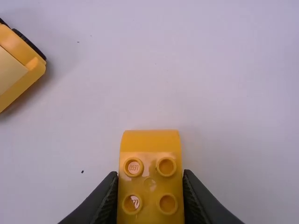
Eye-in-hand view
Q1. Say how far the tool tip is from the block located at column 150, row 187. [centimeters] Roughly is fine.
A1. 1 centimetre

